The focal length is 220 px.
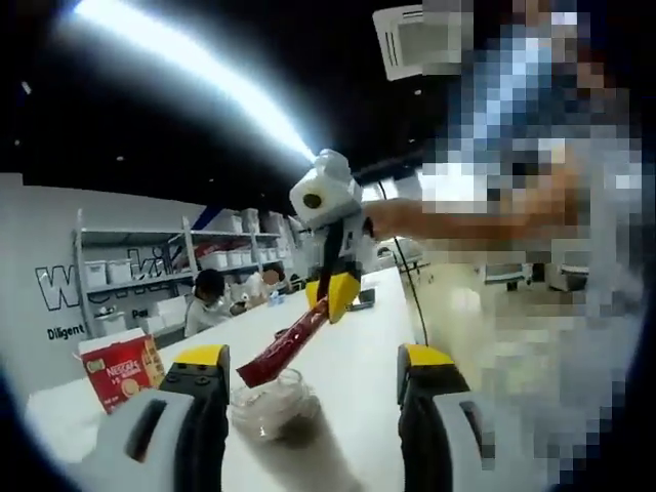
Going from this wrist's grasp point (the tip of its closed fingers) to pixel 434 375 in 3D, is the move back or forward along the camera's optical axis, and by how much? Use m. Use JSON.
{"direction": "back", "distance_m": 0.050}

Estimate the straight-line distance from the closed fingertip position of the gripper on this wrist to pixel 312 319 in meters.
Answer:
0.054

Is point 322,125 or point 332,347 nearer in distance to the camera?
point 332,347

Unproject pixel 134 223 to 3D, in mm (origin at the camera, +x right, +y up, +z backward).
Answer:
(-2489, 330, -2093)

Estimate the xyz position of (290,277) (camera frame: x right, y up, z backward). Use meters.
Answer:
(-0.646, -0.616, -4.613)

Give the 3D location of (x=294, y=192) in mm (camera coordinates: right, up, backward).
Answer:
(-30, 65, -244)

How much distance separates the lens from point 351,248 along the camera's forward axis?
22.5 cm

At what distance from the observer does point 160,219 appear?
253.7 centimetres

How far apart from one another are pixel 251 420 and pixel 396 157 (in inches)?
177.14

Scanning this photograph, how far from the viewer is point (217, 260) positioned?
2.917 meters

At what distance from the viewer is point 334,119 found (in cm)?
240.2

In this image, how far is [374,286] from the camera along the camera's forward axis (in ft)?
4.066

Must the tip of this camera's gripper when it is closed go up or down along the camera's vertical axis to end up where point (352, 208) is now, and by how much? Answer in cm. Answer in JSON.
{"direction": "up", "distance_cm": 9.6}

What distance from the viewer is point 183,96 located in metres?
1.286

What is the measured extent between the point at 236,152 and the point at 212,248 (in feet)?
5.601

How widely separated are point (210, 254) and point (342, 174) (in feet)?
10.366

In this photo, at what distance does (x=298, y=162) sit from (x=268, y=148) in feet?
2.589

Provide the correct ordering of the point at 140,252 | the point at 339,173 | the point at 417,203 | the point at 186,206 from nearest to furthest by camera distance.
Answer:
the point at 339,173
the point at 417,203
the point at 140,252
the point at 186,206

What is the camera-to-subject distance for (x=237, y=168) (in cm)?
288.6

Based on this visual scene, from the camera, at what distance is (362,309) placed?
0.853 m

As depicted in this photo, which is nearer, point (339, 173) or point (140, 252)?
point (339, 173)

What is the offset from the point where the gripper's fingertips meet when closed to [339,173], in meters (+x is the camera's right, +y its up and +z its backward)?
(0.024, 0.134, -0.108)

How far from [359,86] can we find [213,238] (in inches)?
113.94

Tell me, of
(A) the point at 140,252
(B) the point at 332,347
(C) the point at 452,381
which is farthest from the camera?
(A) the point at 140,252

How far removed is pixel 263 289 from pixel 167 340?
1369 millimetres

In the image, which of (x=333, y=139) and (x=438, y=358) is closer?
(x=438, y=358)

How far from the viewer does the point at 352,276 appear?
0.207m
